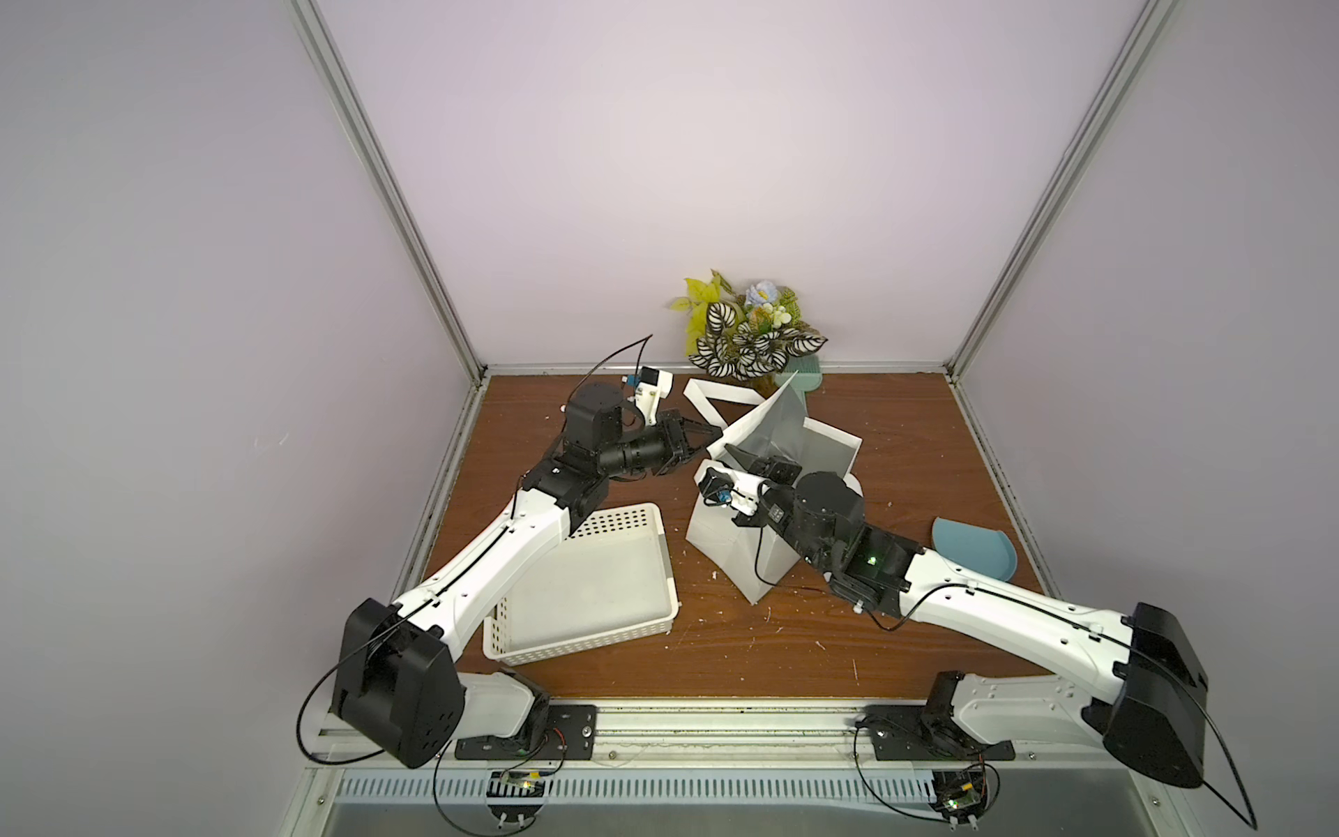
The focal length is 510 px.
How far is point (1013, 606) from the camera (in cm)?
46.7
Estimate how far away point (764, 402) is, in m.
0.772
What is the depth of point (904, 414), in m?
1.150
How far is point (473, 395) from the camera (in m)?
1.255
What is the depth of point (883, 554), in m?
0.551
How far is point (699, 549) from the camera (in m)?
0.914
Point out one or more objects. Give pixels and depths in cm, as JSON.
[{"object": "green small scoop", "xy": [807, 376], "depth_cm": 121.2}, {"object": "artificial potted plant", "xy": [751, 335], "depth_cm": 94.7}]
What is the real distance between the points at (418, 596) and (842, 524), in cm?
40.8
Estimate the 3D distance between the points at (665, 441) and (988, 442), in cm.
87.0
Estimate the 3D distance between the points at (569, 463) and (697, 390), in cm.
23.9
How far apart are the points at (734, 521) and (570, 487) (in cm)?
21.6
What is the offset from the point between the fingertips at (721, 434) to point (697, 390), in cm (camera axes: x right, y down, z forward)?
-3.3, -6.6, 3.6
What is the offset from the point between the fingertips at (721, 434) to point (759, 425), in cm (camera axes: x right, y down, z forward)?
6.3, -1.2, 5.9
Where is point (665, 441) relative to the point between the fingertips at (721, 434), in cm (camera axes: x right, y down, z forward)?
-7.7, 0.5, -7.2
